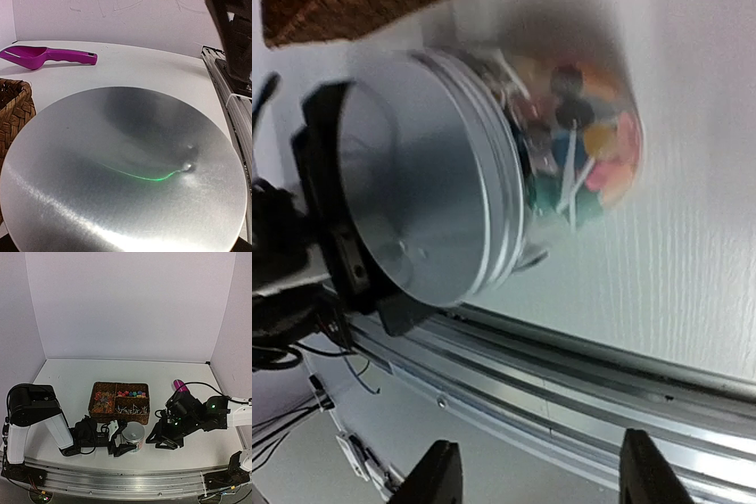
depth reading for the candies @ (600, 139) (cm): 14.6
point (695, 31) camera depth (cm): 12.8
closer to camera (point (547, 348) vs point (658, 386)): point (658, 386)
